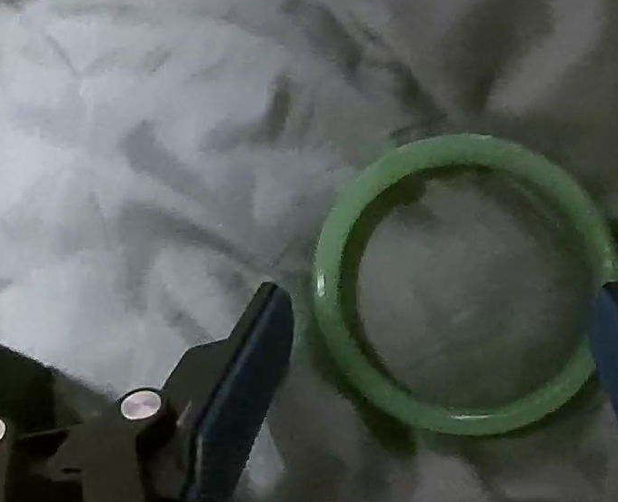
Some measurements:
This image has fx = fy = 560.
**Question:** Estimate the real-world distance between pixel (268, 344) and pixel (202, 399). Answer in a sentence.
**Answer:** Taking depth into account, pixel (268, 344) and pixel (202, 399) are 2.4 cm apart.

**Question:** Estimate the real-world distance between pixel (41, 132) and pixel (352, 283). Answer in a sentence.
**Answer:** Taking depth into account, pixel (41, 132) and pixel (352, 283) are 12.4 cm apart.

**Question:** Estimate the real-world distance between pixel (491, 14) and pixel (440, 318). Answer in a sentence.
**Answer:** Taking depth into account, pixel (491, 14) and pixel (440, 318) are 8.9 cm apart.

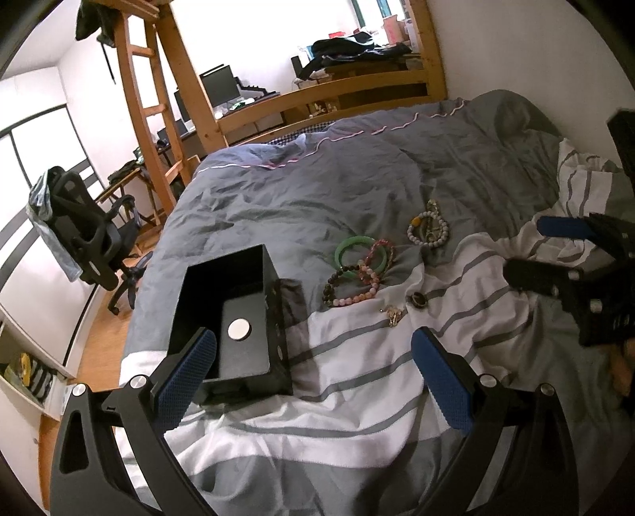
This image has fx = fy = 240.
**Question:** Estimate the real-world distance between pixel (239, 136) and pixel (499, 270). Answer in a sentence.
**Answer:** Taking depth into account, pixel (239, 136) and pixel (499, 270) are 222.3 cm apart.

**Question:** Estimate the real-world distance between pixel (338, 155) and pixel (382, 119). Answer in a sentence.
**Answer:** Taking depth into account, pixel (338, 155) and pixel (382, 119) are 30.1 cm apart.

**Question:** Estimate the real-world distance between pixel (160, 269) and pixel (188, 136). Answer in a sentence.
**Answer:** Taking depth into account, pixel (160, 269) and pixel (188, 136) are 168.7 cm apart.

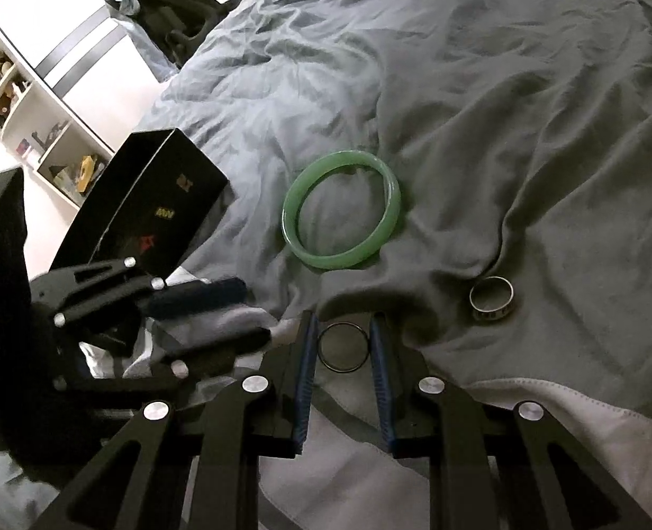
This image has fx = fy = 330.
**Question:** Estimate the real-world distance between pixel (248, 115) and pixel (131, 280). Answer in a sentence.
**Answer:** Taking depth into account, pixel (248, 115) and pixel (131, 280) are 21.0 cm apart.

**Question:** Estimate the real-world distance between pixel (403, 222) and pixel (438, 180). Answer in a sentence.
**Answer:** Taking depth into account, pixel (403, 222) and pixel (438, 180) are 2.8 cm apart.

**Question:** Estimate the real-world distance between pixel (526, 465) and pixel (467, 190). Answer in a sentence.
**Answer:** Taking depth into account, pixel (526, 465) and pixel (467, 190) are 12.7 cm apart.

